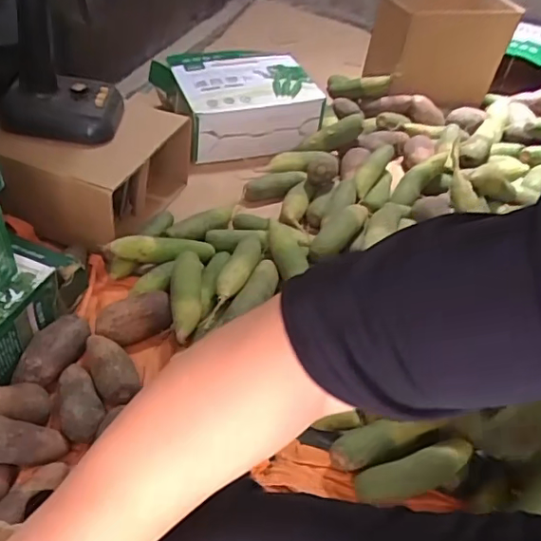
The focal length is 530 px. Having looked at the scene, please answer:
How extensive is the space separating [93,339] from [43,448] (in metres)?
0.22

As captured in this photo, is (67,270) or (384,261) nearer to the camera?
(384,261)

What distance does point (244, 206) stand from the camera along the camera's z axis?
1348 millimetres

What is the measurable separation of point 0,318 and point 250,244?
0.51 meters

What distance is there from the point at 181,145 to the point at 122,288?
0.43 metres

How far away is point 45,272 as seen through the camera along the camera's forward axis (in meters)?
0.86

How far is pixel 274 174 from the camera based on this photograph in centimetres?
140.8

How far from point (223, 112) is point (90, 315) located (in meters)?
0.67

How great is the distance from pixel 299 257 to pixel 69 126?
0.56 meters

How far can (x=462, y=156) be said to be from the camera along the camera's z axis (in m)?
1.49

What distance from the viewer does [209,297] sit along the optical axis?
1033 millimetres

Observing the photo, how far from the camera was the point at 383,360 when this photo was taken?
0.796 feet

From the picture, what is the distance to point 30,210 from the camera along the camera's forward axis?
1.12m

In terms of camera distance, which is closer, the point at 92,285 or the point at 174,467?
the point at 174,467

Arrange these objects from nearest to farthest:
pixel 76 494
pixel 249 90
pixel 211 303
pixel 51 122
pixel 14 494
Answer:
pixel 76 494, pixel 14 494, pixel 211 303, pixel 51 122, pixel 249 90

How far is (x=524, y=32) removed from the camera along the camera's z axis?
77.55 inches

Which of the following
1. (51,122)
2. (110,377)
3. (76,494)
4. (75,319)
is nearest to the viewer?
(76,494)

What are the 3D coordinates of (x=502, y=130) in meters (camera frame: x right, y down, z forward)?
(0.644, -0.382, 1.707)

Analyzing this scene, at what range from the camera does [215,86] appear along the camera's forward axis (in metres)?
1.46

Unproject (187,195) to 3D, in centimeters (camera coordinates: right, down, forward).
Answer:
(-22.5, -19.4, 142.8)

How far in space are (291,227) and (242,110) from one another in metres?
0.40

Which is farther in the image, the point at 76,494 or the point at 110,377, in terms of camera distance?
the point at 110,377

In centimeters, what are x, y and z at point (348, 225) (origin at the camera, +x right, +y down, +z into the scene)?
(15.9, -8.9, 119.5)
